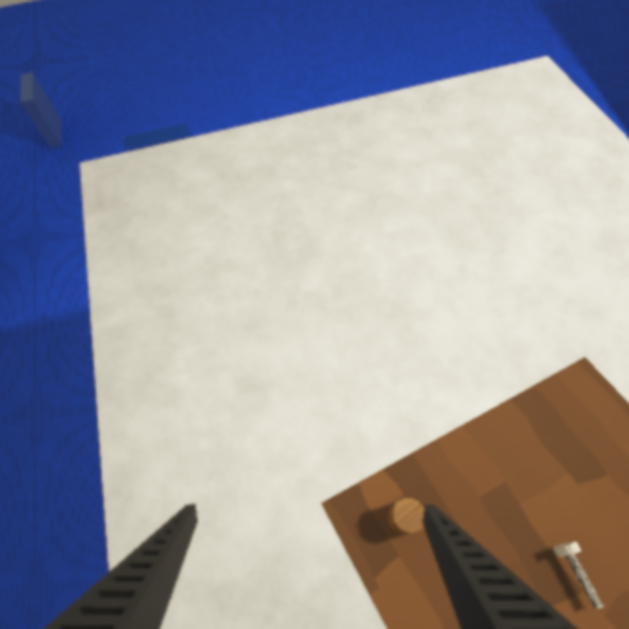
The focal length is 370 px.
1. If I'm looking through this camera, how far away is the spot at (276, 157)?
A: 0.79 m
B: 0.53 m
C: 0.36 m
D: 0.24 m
A
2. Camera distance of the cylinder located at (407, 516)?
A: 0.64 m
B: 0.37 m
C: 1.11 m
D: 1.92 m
B
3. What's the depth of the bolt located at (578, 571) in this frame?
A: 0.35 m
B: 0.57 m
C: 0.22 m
A
